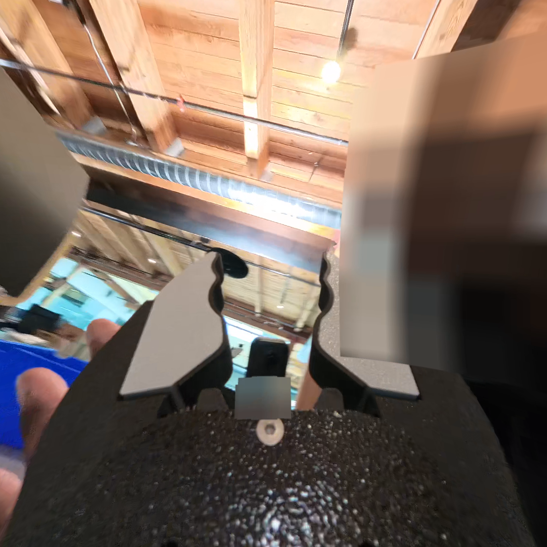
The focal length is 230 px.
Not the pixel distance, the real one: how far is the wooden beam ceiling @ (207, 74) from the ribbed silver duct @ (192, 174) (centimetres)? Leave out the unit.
97

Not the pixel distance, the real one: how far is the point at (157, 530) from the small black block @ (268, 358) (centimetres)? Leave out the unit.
22

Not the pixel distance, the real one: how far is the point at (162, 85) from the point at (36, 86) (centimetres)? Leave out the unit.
201

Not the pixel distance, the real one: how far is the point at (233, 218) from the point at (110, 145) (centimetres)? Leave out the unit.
148

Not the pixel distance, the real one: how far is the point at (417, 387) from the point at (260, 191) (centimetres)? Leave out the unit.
232

